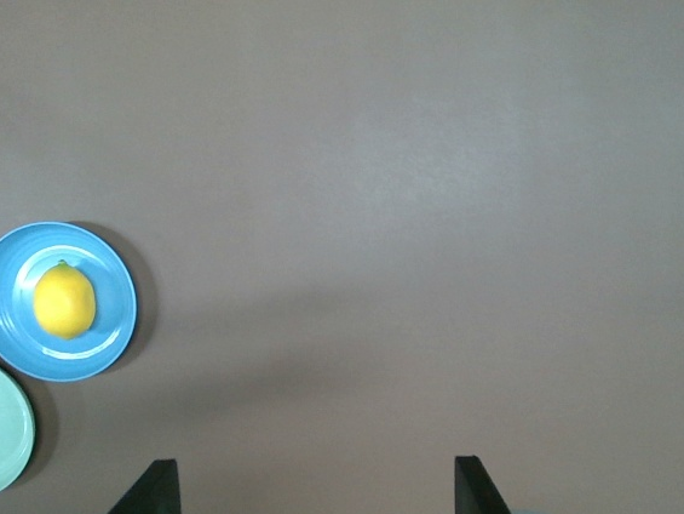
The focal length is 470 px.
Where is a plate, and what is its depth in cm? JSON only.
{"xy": [1, 327], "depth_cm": 58.3}
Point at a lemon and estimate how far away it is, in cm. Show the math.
Pixel: (64, 302)
Edges: (39, 278), (88, 327)
Span in pixels = sqrt((88 - 39)**2 + (327 - 278)**2) = 69 px
Physical span ~ 7.6 cm
Distance from the camera = focal length * physical span / span in pixels = 470 * 7.6 / 69 = 51.8 cm
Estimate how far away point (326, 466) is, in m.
0.616
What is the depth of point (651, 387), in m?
0.598
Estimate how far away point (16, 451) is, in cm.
60.9
